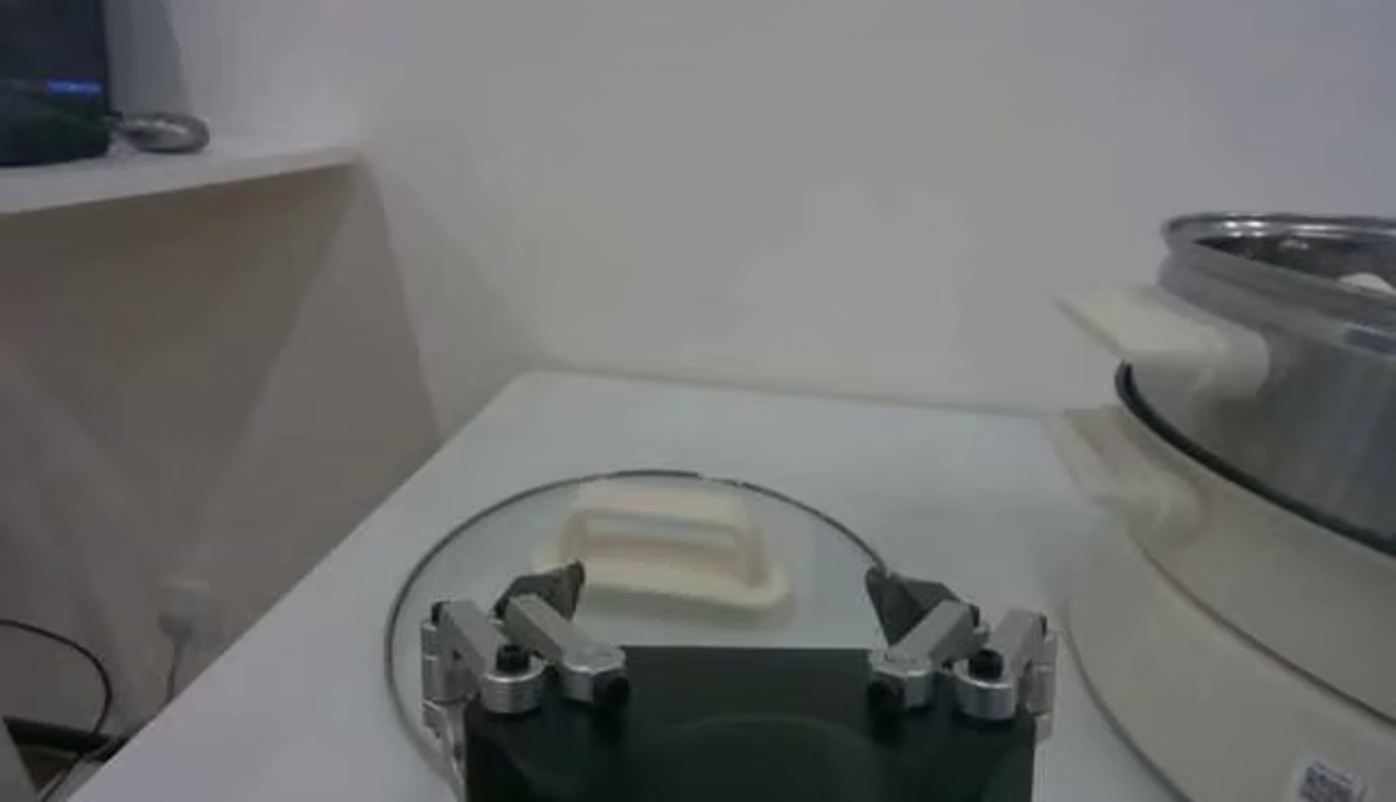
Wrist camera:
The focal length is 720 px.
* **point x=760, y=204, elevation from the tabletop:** 16.8 cm
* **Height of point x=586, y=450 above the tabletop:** 0.0 cm
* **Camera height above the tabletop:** 28.3 cm
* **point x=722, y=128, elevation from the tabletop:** 22.9 cm
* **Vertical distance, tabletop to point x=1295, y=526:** 14.9 cm
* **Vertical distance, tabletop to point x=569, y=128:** 22.5 cm
